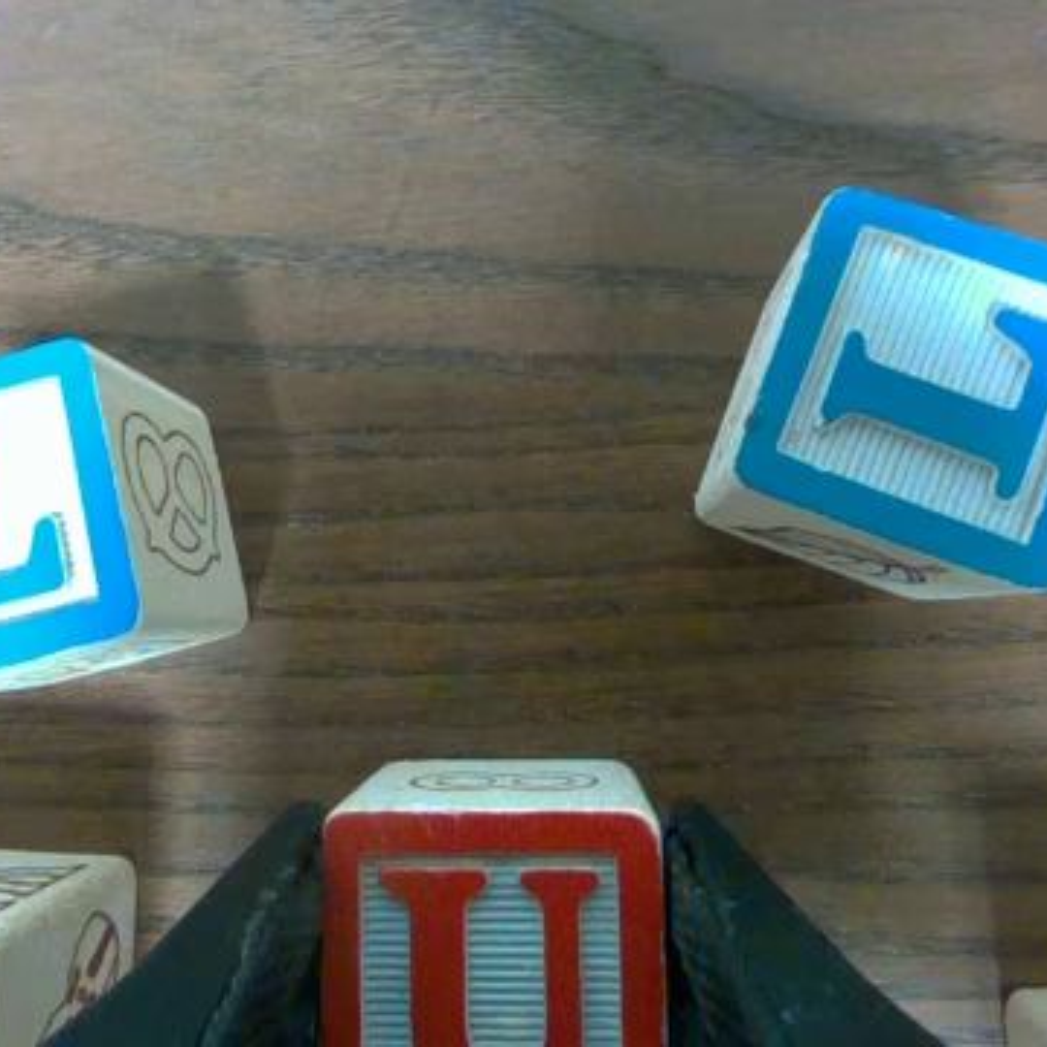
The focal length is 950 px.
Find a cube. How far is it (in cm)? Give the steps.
Location: (490, 853)
Edges: (327, 903), (661, 903)
Span in pixels = 661 - 327 = 334 px
Actual span ~ 2.8 cm
Distance from the camera = focal length * actual span / span in pixels = 950 * 2.8 / 334 = 8.0 cm
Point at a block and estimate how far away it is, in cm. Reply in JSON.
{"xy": [30, 539], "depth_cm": 9.0}
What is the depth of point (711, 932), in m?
0.07
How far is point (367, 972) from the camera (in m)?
0.08
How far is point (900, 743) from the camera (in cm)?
10.8
